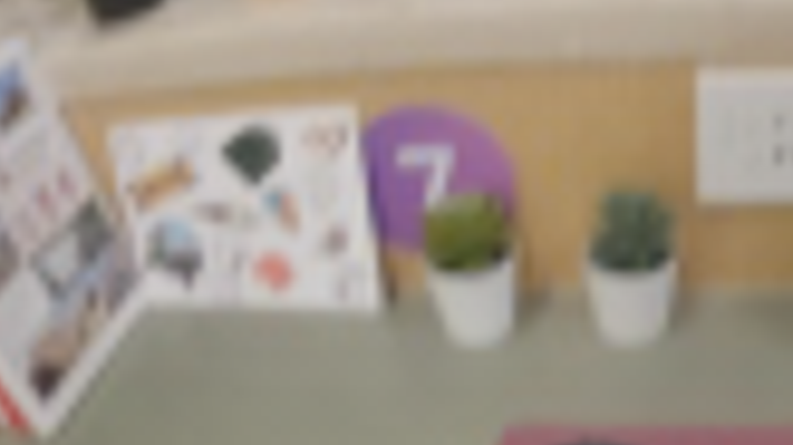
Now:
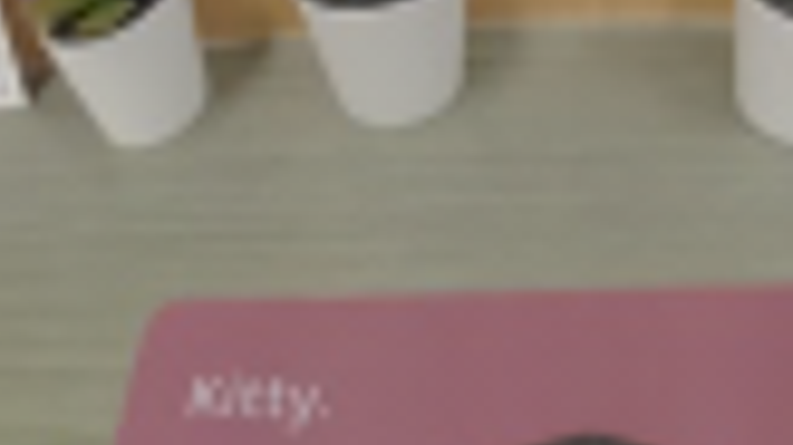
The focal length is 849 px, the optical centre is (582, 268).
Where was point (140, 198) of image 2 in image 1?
[480, 371]
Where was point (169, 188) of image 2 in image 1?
[498, 367]
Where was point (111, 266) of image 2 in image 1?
[468, 404]
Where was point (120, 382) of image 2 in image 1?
out of view
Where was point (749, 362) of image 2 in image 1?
out of view
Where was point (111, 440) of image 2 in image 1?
out of view
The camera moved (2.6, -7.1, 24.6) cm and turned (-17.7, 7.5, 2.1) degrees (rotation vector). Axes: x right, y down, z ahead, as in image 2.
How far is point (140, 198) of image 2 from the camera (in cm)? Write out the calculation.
Same point in image 1: (480, 371)
Lens distortion: too large to triangulate
Estimated depth ≈ 28.3 cm
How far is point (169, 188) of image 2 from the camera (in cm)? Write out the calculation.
Same point in image 1: (498, 367)
Lens distortion: too large to triangulate
Estimated depth ≈ 28.6 cm
